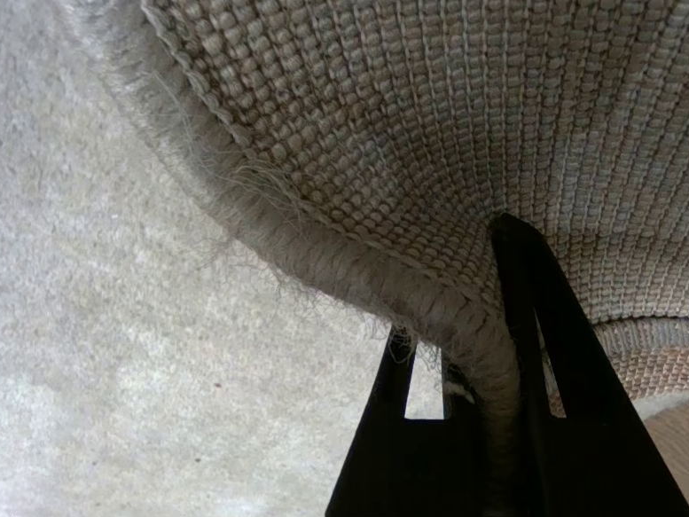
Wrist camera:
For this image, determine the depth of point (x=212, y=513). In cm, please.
47.4 cm from the camera.
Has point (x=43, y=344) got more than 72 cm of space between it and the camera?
no
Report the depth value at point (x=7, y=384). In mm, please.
Around 325 mm.
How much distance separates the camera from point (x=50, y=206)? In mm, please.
The camera is 223 mm from point (x=50, y=206).
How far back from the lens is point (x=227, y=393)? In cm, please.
32.6 cm from the camera.
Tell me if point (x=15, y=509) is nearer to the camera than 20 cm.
no
